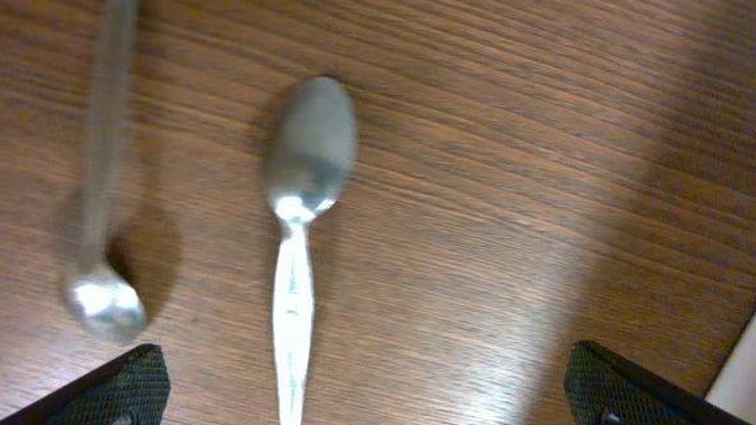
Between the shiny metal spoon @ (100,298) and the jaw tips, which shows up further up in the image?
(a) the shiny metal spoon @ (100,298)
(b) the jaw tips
a
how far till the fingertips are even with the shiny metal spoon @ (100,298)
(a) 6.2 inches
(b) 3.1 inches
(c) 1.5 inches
c
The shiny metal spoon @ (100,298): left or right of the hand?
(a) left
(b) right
a
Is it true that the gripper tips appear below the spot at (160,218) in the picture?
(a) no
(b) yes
b
